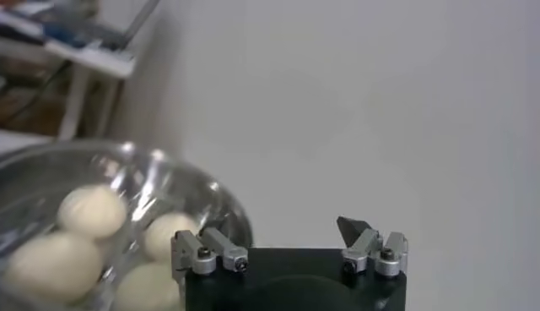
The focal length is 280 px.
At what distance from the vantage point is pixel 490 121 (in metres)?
0.362

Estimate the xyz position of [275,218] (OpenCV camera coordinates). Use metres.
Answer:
(0.005, 0.139, 0.626)

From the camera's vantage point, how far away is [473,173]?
37.0 centimetres

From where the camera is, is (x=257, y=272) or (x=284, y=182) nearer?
(x=257, y=272)

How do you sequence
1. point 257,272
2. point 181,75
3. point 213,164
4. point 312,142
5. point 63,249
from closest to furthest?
point 257,272 < point 63,249 < point 312,142 < point 213,164 < point 181,75

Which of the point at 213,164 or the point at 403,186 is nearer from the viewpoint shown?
the point at 403,186

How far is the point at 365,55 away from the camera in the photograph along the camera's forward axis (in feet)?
1.647

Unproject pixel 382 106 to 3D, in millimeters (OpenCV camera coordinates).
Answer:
(187, -86, 470)

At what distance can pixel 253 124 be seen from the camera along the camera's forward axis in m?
0.715

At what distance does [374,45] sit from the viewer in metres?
0.491

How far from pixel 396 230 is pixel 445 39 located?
0.981ft

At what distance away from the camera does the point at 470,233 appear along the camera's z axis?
365 millimetres

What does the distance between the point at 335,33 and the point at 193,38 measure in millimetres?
630

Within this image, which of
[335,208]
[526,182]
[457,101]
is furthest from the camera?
[335,208]

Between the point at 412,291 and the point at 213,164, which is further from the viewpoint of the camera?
the point at 213,164

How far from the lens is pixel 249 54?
751 mm

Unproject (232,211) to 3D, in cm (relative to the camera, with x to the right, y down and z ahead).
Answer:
(-6.1, 8.2, 41.2)

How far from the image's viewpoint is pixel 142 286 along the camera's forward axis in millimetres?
287

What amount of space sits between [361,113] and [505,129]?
0.207m

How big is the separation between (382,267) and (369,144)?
37.0 cm

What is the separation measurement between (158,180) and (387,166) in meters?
0.385

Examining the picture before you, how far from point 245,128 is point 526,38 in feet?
1.834

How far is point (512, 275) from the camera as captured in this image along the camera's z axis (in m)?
0.331
